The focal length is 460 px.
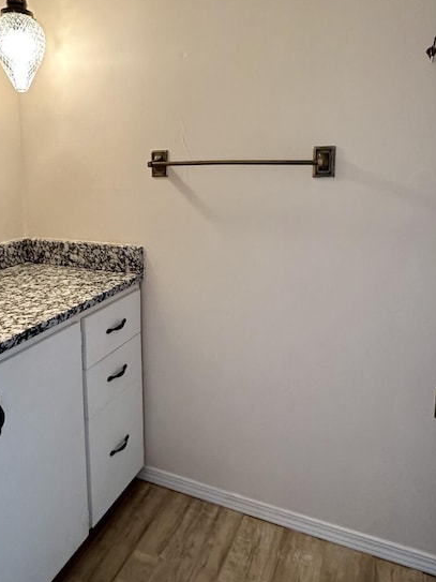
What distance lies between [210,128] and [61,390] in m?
0.96

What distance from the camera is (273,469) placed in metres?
1.73

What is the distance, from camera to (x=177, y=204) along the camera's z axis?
63.3 inches

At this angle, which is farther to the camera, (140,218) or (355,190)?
(140,218)

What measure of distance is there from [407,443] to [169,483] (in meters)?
0.93

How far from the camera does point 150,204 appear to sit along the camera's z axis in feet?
5.40

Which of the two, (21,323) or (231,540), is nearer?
(21,323)

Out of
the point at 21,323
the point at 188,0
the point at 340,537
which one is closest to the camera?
the point at 21,323

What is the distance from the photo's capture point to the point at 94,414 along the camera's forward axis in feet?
4.97

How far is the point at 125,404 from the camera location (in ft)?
5.61

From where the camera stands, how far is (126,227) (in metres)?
1.70

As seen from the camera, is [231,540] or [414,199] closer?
[414,199]

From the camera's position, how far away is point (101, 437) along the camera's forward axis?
1566 mm

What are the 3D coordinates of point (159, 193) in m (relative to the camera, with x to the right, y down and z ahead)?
(-0.22, -0.36, 1.62)

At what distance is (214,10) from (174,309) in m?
1.03

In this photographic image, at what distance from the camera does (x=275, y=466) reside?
173 centimetres

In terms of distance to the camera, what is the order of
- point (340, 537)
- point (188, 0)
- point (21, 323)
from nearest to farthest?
point (21, 323) < point (188, 0) < point (340, 537)

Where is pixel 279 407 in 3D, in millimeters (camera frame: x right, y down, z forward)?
(210, 404, 1663)

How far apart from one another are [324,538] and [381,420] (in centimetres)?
50

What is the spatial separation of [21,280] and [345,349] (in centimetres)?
114

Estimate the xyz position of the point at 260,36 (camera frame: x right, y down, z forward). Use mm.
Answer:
(134, -803, 1386)

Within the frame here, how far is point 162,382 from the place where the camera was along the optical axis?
5.93 ft

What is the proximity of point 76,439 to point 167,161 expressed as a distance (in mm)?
965
